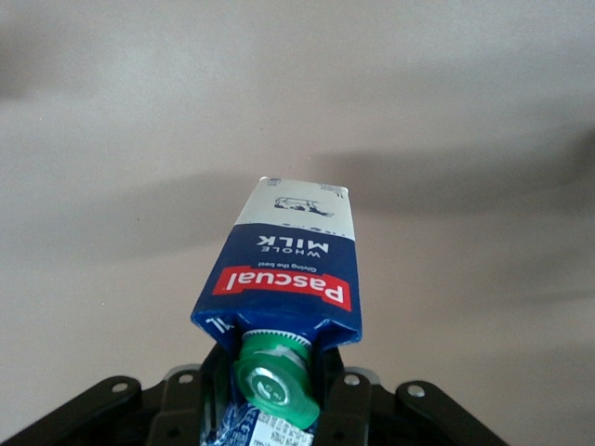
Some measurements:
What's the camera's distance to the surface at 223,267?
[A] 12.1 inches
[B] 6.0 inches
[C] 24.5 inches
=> [B] 6.0 inches
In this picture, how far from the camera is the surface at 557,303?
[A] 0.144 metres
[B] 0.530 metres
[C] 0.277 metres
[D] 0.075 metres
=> [B] 0.530 metres
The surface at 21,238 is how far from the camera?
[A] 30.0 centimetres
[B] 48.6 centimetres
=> [B] 48.6 centimetres
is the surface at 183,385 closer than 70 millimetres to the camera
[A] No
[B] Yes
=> [A] No
